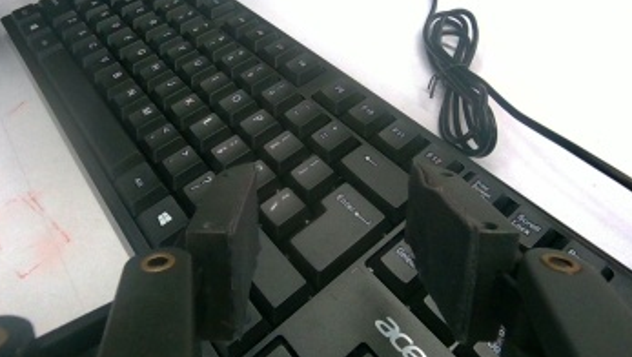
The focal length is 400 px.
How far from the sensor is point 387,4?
27.7 cm

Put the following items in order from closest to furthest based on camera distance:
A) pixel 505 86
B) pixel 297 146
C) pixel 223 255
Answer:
pixel 223 255 < pixel 297 146 < pixel 505 86

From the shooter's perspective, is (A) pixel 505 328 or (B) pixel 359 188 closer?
(A) pixel 505 328

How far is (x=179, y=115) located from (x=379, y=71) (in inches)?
4.63

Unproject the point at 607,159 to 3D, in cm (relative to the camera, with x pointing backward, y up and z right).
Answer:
(-19.1, 0.9, 13.7)

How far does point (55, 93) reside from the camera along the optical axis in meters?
0.21

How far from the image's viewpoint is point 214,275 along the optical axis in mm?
73

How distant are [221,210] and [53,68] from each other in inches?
7.92

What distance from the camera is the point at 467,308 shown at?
76 mm

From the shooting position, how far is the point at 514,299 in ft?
0.23

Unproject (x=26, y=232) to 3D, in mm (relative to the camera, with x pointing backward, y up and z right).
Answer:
(-172, -24, -131)

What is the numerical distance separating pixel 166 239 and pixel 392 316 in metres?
0.09

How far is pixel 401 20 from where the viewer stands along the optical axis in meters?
0.26

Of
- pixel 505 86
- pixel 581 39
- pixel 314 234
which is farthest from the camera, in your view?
pixel 581 39

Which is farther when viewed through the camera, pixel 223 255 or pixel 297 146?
pixel 297 146

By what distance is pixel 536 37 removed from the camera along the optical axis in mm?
251

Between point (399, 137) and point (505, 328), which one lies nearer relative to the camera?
point (505, 328)

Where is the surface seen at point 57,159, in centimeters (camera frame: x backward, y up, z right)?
(-19.8, 1.0, -13.4)

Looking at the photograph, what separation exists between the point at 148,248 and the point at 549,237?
14.7 centimetres

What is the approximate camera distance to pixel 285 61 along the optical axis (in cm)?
20.9

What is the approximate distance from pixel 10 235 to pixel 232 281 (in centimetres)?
15.6

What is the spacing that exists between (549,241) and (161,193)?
0.15 m

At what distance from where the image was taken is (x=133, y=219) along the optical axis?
0.514 ft
